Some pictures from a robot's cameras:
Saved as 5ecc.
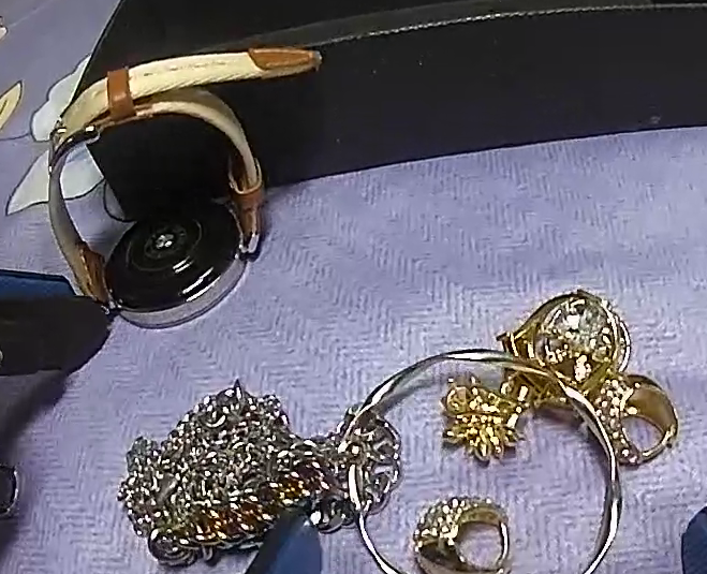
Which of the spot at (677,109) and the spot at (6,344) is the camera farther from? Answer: the spot at (677,109)
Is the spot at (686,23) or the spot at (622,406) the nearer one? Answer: the spot at (622,406)
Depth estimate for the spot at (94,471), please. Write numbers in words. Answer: one hundred thirty-nine millimetres
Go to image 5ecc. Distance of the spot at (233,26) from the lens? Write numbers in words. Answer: two hundred forty-eight millimetres
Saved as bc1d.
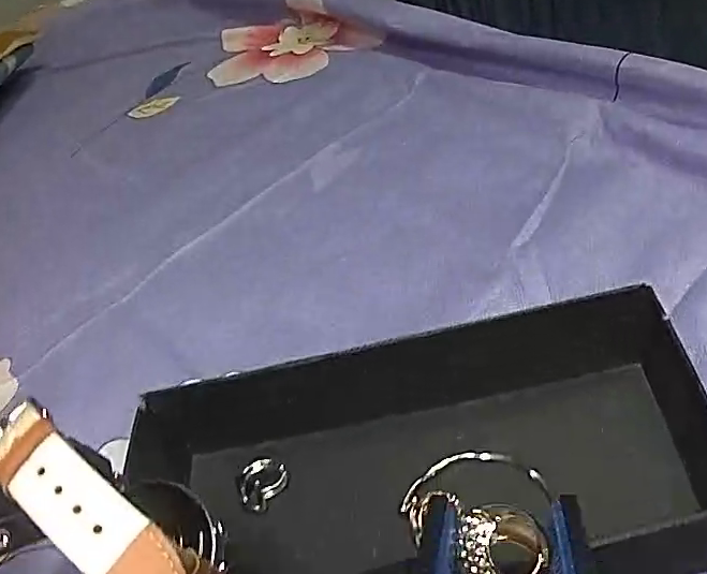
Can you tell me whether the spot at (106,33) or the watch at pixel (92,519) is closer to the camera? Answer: the watch at pixel (92,519)
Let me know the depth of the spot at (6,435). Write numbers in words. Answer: one hundred twenty-two millimetres
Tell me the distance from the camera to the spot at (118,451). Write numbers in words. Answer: two hundred eighty-seven millimetres
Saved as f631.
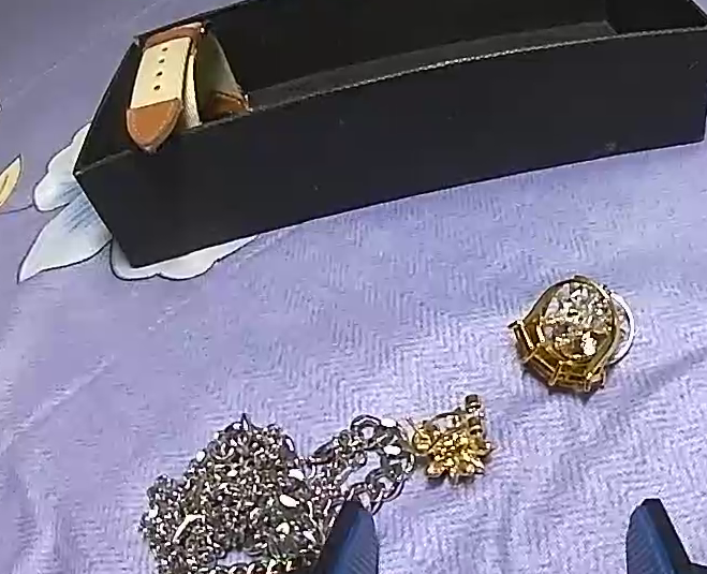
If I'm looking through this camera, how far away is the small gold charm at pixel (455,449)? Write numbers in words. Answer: one hundred thirty-five millimetres
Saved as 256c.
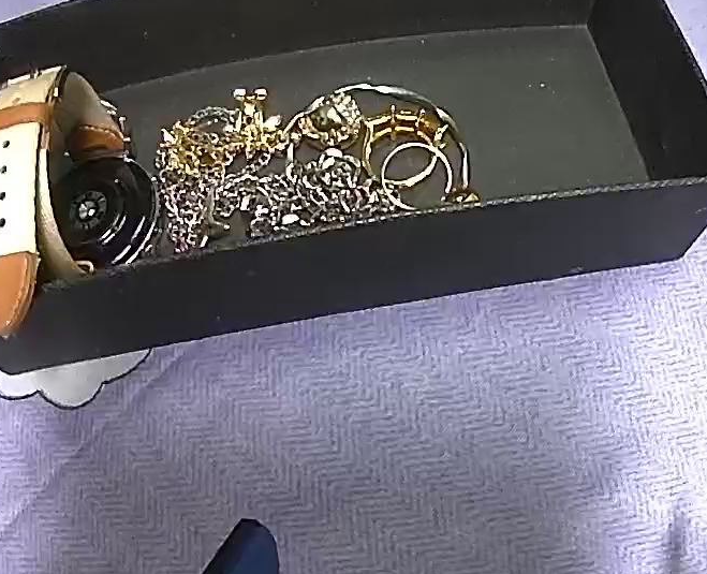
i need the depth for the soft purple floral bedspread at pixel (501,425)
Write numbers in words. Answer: one hundred fifty-two millimetres
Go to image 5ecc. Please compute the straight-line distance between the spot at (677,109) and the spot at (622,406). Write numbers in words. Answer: one hundred two millimetres
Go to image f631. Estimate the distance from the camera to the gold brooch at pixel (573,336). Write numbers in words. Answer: one hundred thirty-eight millimetres
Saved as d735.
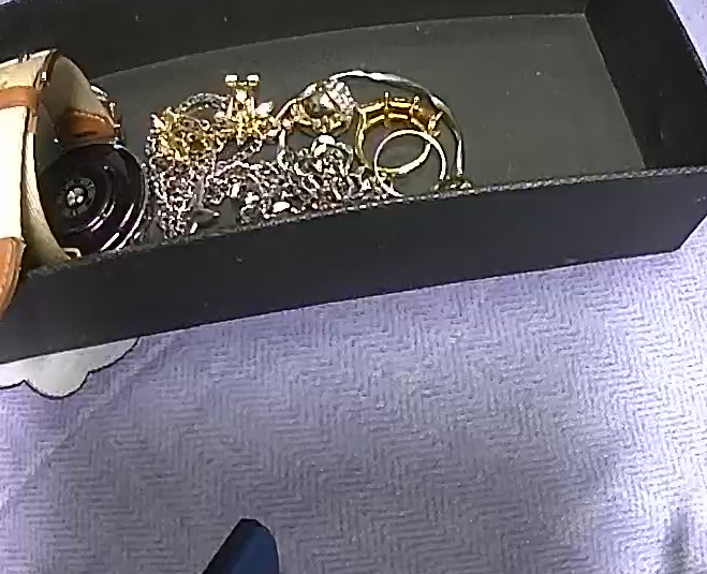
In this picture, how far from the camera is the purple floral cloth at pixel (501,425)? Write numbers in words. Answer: one hundred forty-nine millimetres
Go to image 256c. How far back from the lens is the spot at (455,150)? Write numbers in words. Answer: one hundred eighty-five millimetres
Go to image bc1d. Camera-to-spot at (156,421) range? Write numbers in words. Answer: two hundred forty-nine millimetres
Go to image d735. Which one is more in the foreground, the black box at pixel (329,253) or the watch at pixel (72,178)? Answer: the black box
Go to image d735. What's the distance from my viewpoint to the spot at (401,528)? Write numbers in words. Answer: one hundred forty-one millimetres
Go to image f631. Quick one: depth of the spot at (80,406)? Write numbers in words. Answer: one hundred seventy-five millimetres
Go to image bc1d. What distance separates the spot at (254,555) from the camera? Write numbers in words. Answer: two hundred twenty-eight millimetres
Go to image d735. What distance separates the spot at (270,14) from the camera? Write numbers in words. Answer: one hundred ninety millimetres
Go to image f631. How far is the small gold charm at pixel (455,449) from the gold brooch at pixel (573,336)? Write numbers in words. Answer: thirty-six millimetres
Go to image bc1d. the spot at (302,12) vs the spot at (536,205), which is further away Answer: the spot at (302,12)
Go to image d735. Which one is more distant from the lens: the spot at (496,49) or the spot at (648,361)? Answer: the spot at (496,49)
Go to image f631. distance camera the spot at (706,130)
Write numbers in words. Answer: one hundred ninety-one millimetres
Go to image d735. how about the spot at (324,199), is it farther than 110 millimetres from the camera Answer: yes
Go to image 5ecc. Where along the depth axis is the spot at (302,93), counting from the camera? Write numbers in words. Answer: one hundred seventy millimetres
